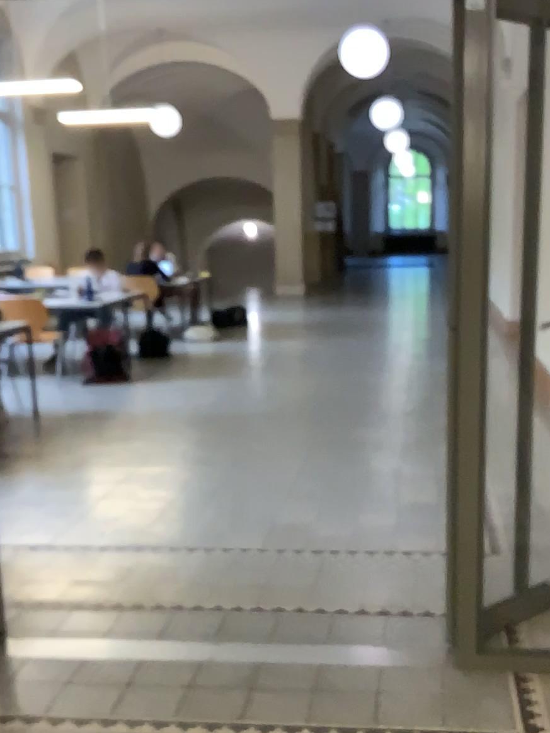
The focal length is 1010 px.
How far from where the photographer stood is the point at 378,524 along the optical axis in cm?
475

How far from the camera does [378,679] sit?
10.5 feet

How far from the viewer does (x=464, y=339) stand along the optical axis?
318 centimetres

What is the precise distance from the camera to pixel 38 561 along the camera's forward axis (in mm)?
4374

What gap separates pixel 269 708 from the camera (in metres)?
3.04

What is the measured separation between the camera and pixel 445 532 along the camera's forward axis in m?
3.33

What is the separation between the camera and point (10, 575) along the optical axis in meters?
4.21

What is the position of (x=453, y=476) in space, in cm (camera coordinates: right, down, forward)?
(58, 36, 325)

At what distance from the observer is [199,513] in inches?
195

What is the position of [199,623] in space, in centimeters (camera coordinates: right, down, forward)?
(-28, 95, 371)

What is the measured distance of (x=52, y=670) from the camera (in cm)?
334
